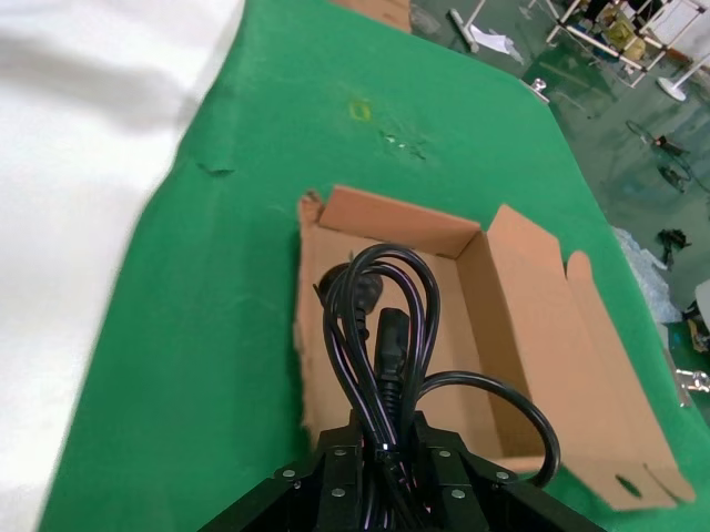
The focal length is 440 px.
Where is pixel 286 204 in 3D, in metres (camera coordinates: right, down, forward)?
(-0.074, -0.068, 0.459)

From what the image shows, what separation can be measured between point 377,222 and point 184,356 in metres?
0.230

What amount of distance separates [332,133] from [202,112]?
0.166 m

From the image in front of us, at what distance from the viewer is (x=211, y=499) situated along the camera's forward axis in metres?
0.284

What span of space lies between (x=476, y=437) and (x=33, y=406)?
0.341 meters

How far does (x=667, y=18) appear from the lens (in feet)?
13.360

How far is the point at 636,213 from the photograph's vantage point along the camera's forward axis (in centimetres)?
266.7

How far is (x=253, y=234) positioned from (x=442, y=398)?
235 mm

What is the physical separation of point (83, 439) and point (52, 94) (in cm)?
34.0

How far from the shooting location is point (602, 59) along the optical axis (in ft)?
13.830

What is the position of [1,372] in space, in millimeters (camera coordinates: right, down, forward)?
(-232, 68, 280)

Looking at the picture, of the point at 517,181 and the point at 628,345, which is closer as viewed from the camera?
the point at 628,345

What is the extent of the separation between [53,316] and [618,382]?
561 millimetres

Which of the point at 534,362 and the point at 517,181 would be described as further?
the point at 517,181

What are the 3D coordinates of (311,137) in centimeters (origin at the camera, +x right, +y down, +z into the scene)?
(-5.7, -16.1, 53.7)

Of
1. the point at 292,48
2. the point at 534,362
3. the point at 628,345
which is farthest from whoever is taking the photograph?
the point at 292,48

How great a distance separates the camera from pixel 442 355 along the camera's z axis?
426 millimetres

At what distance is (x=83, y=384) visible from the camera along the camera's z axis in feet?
0.960

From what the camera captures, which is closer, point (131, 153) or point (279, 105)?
point (131, 153)

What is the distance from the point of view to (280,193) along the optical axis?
0.464m

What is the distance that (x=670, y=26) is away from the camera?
409.4 cm

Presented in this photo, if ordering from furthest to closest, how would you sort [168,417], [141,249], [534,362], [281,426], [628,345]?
[628,345]
[534,362]
[141,249]
[281,426]
[168,417]

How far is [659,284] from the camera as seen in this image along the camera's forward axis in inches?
88.66
